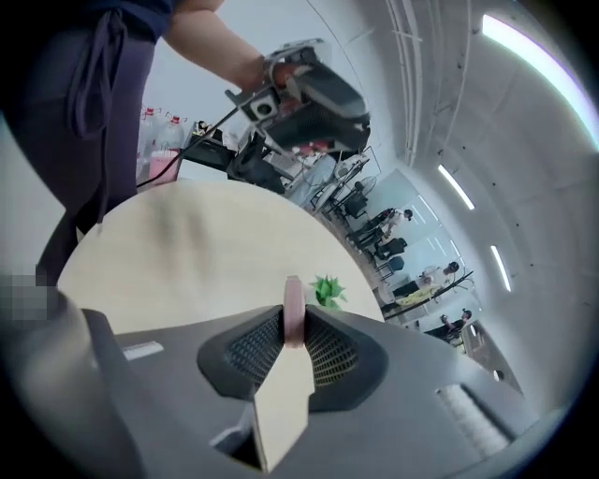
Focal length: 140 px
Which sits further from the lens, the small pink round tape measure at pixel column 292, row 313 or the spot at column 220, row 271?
spot at column 220, row 271
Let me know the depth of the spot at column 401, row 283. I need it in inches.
138.5
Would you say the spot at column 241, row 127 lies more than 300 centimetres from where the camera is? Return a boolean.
False
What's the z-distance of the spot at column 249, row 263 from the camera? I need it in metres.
0.294
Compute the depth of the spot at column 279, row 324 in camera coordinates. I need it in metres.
0.092
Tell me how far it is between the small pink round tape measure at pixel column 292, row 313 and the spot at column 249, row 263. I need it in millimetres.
230
